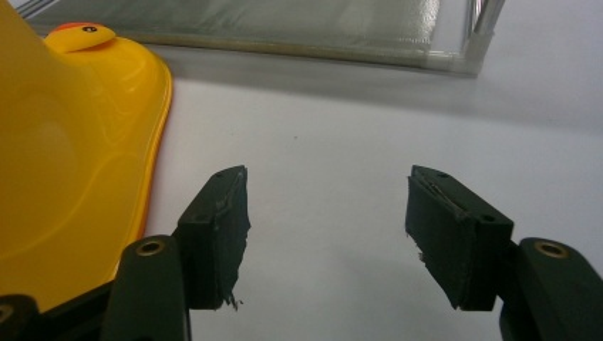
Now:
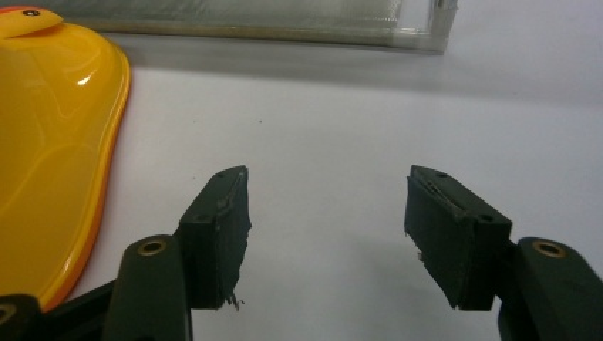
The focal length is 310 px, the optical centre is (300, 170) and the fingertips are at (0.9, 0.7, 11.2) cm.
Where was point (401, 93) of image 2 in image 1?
[433, 114]
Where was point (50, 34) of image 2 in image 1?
[106, 48]
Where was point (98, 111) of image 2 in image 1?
[144, 120]
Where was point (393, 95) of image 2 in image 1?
[425, 117]
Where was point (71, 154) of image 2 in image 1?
[120, 161]
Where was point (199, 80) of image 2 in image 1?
[237, 93]
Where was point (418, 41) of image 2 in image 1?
[452, 64]
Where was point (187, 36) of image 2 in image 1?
[225, 50]
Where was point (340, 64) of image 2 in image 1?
[373, 84]
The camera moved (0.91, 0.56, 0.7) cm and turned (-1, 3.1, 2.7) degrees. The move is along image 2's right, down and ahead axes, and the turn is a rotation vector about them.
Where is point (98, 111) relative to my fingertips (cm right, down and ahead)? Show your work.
Same point in image 1: (144, 120)
Lens distortion: small
Without the rotation = (144, 120) rotated by (1, -3.1, -2.7) degrees = (119, 121)
Disparity in x = 119 - 98 = 21 px
Pixels from centre = 119 - 300 = -181 px
Depth = (focal length * move right - pixels from centre * move ahead) / disparity = (310 * 0.91 - (-181) * 0.7) / 21 = (282.1 - (-126.7)) / 21 = 408.8 / 21 = 19.5 cm
Right of the camera = (x - centre x) * depth / focal length = (98 - 300) * 19.5 / 310 = -12.7 cm
Down from the camera = (y - centre y) * depth / focal length = (111 - 170) * 19.5 / 310 = -3.7 cm
Offset = (right, down, depth) - fingertips = (-12.7, -3.7, 19.5) - (0.9, 0.7, 11.2) = (-13.6, -4.4, 8.3) cm
Between the fingers? no
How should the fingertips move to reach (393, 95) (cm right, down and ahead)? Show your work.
Same point in image 1: (425, 117)
Lens distortion: small
Without the rotation = (425, 117) rotated by (1, -3.1, -2.7) degrees = (404, 107)
Disparity in y = 107 - 95 = 12 px
Pixels from centre = 107 - 170 = -63 px
Depth = (focal length * move down - pixels from centre * move ahead) / disparity = (310 * 0.56 - (-63) * 0.7) / 12 = (173.6 - (-44.1)) / 12 = 217.7 / 12 = 18.1 cm
Right of the camera = (x - centre x) * depth / focal length = (393 - 300) * 18.1 / 310 = 5.4 cm
Down from the camera = (y - centre y) * depth / focal length = (95 - 170) * 18.1 / 310 = -4.4 cm
Offset = (right, down, depth) - fingertips = (5.4, -4.4, 18.1) - (0.9, 0.7, 11.2) = (4.5, -5.1, 6.9) cm
Between the fingers? no
